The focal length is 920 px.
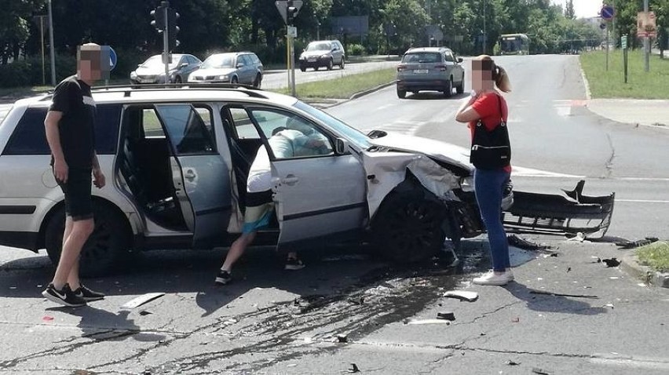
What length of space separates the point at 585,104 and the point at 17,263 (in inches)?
927

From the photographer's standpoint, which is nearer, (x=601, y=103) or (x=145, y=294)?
(x=145, y=294)

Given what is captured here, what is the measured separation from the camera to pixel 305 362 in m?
5.60

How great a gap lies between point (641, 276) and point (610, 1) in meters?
74.1

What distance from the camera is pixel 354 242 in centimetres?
877

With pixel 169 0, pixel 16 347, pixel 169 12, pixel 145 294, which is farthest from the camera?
pixel 169 0

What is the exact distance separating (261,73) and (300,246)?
102ft

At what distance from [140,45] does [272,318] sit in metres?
56.6

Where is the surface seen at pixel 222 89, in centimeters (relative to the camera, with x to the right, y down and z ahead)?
(-102, -89, 838)

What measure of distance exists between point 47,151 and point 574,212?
16.7ft

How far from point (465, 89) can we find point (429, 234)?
32.0 m

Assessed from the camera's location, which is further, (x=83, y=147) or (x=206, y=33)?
(x=206, y=33)

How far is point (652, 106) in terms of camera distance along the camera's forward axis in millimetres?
26984

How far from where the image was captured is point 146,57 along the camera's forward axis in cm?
5922

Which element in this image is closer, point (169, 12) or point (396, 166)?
point (396, 166)

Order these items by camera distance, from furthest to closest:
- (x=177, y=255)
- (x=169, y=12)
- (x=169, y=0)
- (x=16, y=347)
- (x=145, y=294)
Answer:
1. (x=169, y=0)
2. (x=169, y=12)
3. (x=177, y=255)
4. (x=145, y=294)
5. (x=16, y=347)

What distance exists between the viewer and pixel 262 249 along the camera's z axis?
909 cm

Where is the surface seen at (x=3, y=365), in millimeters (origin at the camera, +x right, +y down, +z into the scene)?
(-2040, 1096, 5648)

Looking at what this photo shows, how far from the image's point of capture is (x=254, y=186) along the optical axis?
759cm

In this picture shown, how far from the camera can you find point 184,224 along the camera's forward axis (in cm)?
803

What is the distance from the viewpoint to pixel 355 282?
25.0 ft

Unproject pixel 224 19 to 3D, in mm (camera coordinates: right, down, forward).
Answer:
(-7977, -12178, 66250)

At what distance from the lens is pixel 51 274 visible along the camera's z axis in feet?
27.1
